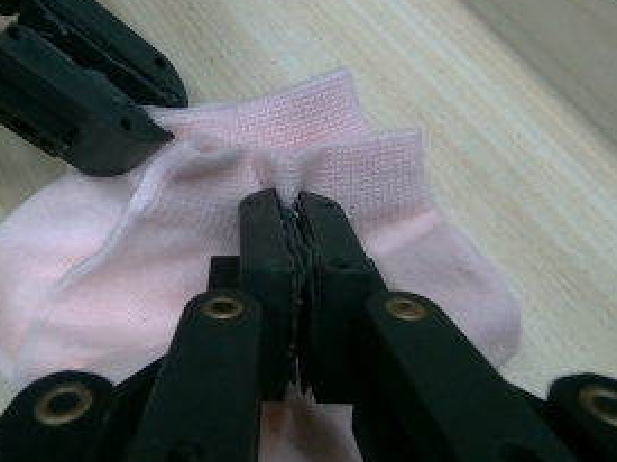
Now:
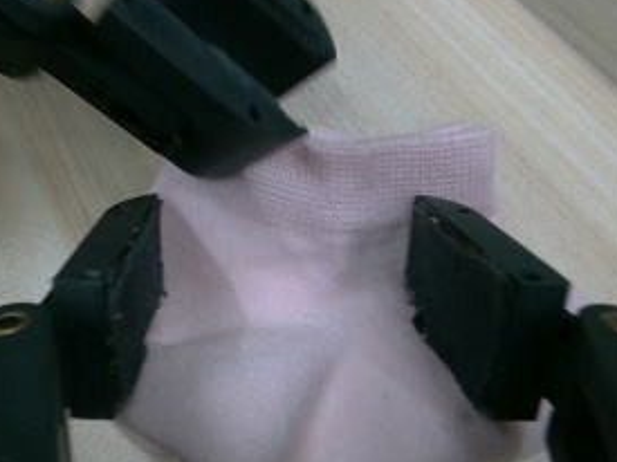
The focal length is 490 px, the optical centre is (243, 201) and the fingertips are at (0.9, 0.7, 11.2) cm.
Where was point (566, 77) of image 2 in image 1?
[461, 36]
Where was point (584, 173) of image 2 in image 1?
[477, 128]
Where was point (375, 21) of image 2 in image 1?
out of view
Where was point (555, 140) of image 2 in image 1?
[451, 97]
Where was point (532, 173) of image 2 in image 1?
[428, 127]
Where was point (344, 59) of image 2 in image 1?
[252, 28]
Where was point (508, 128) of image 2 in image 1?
[407, 88]
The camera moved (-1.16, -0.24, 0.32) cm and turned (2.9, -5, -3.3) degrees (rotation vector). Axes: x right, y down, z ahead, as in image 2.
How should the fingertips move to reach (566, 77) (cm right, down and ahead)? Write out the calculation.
Same point in image 1: (461, 36)
Lens distortion: small
Without the rotation = (461, 36) rotated by (-2.9, 5, 3.3) degrees = (519, 71)
Parallax in x = 519 − 566 = -47 px
Pixels from centre = 519 − 243 = 276 px
Depth = (focal length × move right − pixels from centre × move ahead) / parallax = (490 × (-1.16) − 276 × 0.32) / (-47) = (-568.4 − 88.32) / (-47) = -656.72 / (-47) = 14.0 cm
Right of the camera = (x − centre x) × depth / focal length = (566 − 243) × 14.0 / 490 = 9.2 cm
Down from the camera = (y − centre y) × depth / focal length = (77 − 201) × 14.0 / 490 = -3.5 cm
From the fingertips = (right, down, depth) − fingertips = (9.2, -3.5, 14.0) − (0.9, 0.7, 11.2) = (8.3, -4.2, 2.8) cm
Would closing now pinch that exact spot? no
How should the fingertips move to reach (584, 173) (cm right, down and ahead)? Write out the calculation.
Same point in image 1: (477, 128)
Lens distortion: small
Without the rotation = (477, 128) rotated by (-2.9, 5, 3.3) degrees = (534, 166)
Parallax in x = 534 − 584 = -50 px
Pixels from centre = 534 − 243 = 291 px
Depth = (focal length × move right − pixels from centre × move ahead) / parallax = (490 × (-1.16) − 291 × 0.32) / (-50) = (-568.4 − 93.12) / (-50) = -661.52 / (-50) = 13.2 cm
Right of the camera = (x − centre x) × depth / focal length = (584 − 243) × 13.2 / 490 = 9.2 cm
Down from the camera = (y − centre y) × depth / focal length = (173 − 201) × 13.2 / 490 = -0.8 cm
From the fingertips = (right, down, depth) − fingertips = (9.2, -0.8, 13.2) − (0.9, 0.7, 11.2) = (8.3, -1.5, 2.0) cm
Would closing now pinch that exact spot? no
